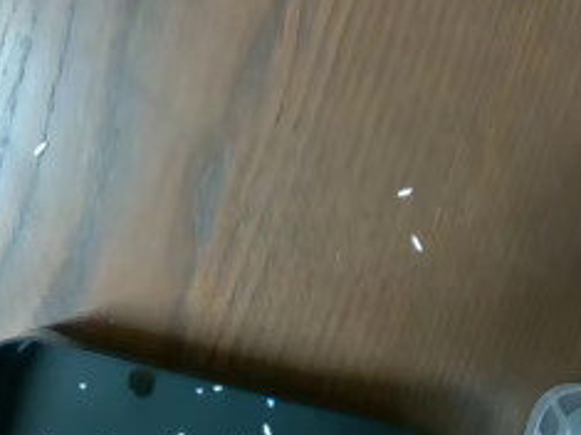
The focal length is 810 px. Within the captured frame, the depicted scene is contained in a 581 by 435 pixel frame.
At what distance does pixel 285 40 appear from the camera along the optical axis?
0.314m

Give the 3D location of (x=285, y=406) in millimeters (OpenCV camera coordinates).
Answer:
(-2, 75, 324)

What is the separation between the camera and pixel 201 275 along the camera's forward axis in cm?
31.9

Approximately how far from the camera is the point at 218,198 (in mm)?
317

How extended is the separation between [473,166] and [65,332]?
0.175 meters

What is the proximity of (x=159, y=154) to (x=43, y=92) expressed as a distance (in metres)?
0.049

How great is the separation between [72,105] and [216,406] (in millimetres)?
129

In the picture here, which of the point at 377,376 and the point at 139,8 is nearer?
the point at 139,8

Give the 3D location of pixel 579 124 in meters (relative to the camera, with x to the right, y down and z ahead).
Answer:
(0.122, -0.039, 0.334)

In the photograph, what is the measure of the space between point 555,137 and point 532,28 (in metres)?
0.046

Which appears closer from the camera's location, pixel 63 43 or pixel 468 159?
pixel 63 43

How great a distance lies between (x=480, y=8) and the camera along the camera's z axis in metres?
0.323

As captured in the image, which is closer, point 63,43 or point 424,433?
point 63,43

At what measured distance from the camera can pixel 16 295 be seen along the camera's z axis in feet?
1.019

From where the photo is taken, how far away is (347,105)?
1.049 ft

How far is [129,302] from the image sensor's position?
316 millimetres

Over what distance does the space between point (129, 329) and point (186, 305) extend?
24mm

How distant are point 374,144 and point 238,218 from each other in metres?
0.062

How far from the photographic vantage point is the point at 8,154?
305 mm

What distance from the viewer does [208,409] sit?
32.0 centimetres

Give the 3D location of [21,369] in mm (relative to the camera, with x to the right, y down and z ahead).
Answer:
(-102, 57, 310)
